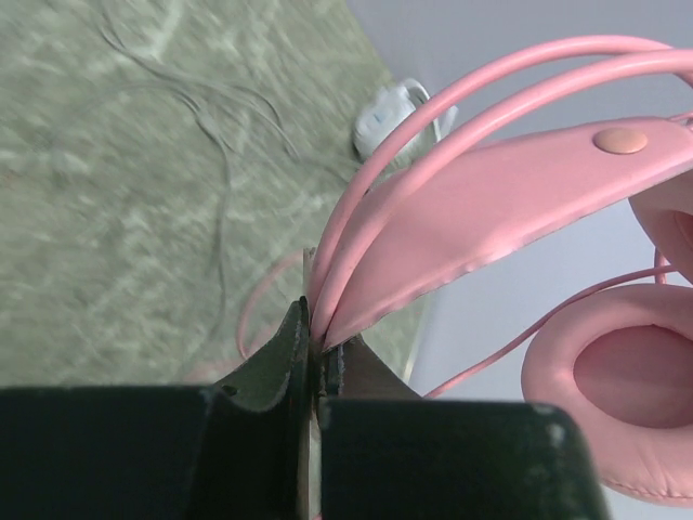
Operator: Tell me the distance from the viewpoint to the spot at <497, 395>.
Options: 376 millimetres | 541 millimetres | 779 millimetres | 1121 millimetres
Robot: 779 millimetres
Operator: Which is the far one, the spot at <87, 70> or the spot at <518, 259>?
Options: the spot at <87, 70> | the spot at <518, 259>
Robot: the spot at <518, 259>
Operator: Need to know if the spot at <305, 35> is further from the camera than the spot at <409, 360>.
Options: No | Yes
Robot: No
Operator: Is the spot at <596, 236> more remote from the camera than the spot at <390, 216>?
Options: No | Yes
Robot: Yes
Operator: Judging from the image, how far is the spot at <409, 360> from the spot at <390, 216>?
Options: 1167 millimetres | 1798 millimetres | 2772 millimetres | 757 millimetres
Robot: 757 millimetres
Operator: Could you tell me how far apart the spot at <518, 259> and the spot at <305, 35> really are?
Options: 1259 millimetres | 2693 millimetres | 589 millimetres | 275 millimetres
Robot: 589 millimetres
